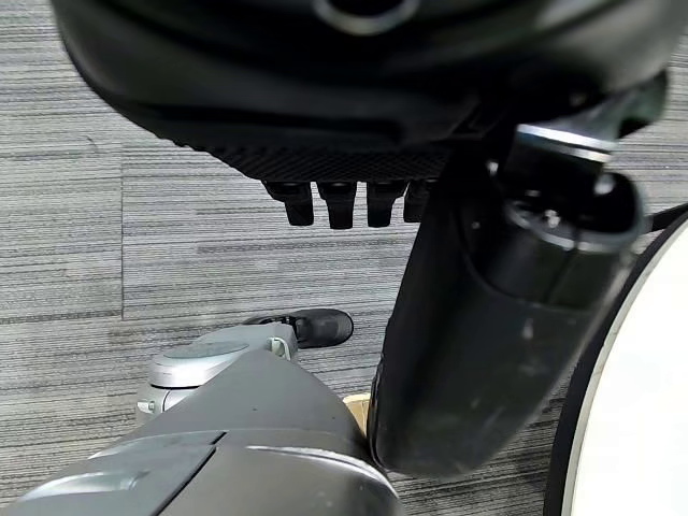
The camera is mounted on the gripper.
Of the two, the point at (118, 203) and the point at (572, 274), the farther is the point at (118, 203).
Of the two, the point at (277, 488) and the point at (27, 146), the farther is the point at (27, 146).
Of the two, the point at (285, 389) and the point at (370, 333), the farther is the point at (370, 333).
